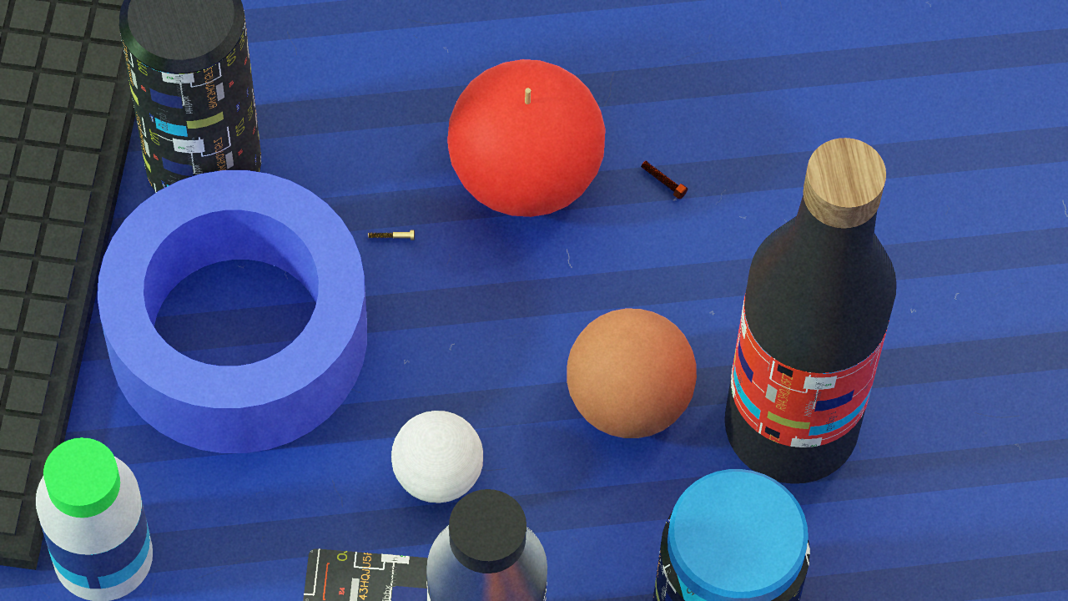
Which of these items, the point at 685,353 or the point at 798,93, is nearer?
the point at 685,353

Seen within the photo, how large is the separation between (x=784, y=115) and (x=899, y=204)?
0.069 meters

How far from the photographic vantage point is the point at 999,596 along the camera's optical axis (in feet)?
4.611

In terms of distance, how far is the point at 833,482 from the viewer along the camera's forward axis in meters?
1.428

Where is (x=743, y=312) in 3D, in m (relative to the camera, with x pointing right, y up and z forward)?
(0.086, -0.005, 1.339)

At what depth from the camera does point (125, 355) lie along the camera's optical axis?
54.94 inches

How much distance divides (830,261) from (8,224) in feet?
1.313

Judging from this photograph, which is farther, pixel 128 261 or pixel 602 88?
pixel 602 88

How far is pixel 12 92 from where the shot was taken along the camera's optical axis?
1487 mm

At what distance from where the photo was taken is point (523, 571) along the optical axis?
1.275 metres

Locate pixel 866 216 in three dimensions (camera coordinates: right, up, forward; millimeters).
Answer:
(127, 32, 1239)

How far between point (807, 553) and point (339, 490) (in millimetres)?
220

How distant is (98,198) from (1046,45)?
1.470 ft

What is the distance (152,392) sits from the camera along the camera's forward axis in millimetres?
1394

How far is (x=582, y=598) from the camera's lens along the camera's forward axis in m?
1.401

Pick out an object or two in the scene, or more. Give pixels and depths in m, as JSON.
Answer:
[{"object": "bottle", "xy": [813, 323], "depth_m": 1.294}]

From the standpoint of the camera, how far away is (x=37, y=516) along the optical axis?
139.9 cm
